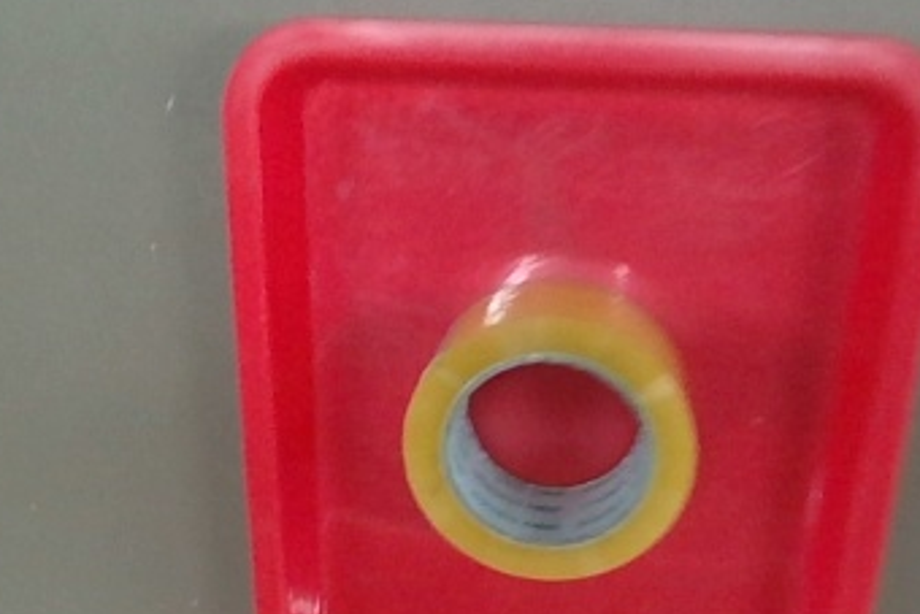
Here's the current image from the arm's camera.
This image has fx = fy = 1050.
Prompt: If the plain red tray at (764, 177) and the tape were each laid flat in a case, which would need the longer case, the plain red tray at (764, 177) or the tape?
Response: the plain red tray

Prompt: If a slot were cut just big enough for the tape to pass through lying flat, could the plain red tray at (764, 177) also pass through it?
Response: no

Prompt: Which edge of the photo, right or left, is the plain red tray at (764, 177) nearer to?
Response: right

